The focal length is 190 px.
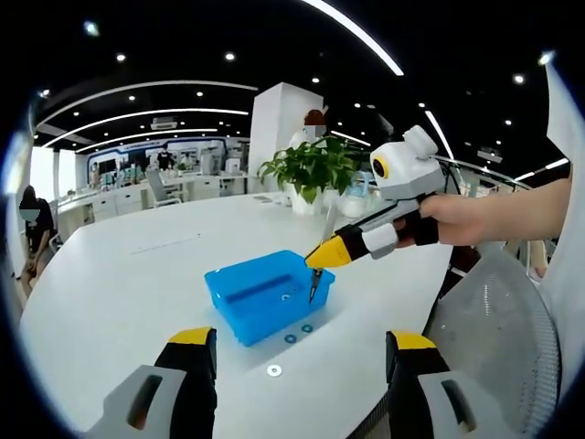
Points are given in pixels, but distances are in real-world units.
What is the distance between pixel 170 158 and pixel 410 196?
5.56m

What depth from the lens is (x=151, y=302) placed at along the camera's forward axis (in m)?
0.24

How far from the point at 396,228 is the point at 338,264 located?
71 mm

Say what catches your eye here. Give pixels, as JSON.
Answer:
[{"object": "white table", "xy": [137, 274]}]

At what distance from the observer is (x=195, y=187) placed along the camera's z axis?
7.403 feet

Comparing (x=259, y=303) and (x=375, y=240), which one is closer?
(x=375, y=240)

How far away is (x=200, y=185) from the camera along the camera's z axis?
2.30 m

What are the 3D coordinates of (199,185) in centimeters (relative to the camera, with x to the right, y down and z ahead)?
(-141.0, -72.9, 229.1)

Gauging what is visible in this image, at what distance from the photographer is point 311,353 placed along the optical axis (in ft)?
0.70

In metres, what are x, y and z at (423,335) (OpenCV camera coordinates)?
(0.191, 0.153, 0.234)

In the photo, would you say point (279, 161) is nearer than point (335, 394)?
No

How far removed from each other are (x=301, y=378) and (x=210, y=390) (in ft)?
0.50

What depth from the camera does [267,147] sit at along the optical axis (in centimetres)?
290.6

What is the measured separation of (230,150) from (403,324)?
5.57 m

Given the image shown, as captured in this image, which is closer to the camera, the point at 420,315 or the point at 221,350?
the point at 221,350

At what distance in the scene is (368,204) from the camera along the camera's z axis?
2.478 feet

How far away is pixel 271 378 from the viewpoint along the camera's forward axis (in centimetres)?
17.4

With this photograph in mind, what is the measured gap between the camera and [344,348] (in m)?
0.22
